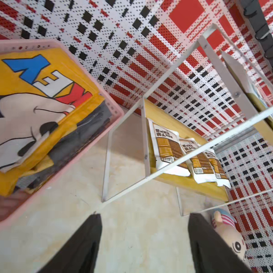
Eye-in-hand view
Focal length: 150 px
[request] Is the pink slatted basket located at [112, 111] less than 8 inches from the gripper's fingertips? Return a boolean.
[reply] false
